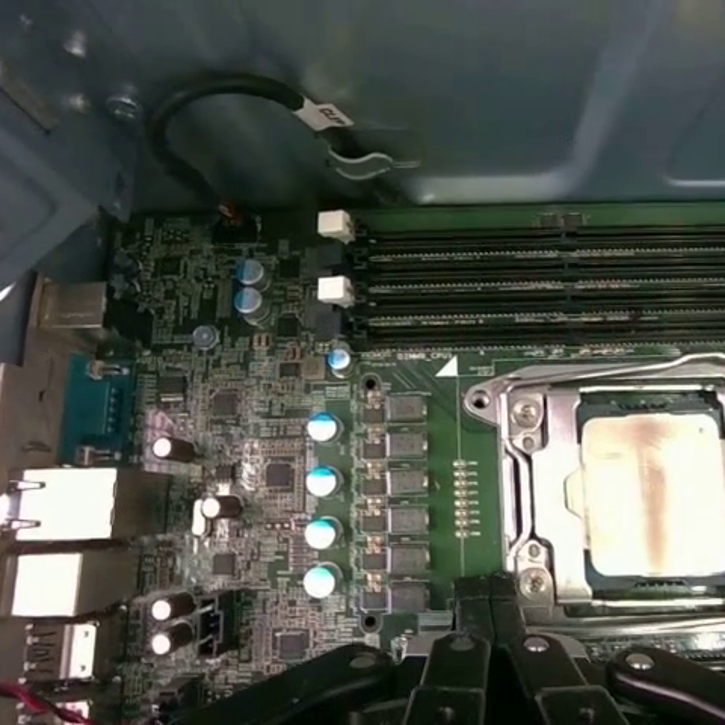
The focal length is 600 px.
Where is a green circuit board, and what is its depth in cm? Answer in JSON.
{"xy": [243, 396], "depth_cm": 17.6}
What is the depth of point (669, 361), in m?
0.177
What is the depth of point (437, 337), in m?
0.178
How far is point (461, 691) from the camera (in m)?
0.091
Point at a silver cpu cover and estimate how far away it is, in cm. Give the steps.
Position in the image: (653, 497)
Edge pixels: (644, 363), (663, 632)
Span in pixels = √((663 − 644)² + (632 − 363)²) = 270 px
True span ≈ 7.4 cm
Distance from the camera = focal length × true span ÷ span in pixels = 600 × 7.4 ÷ 270 = 16.4 cm
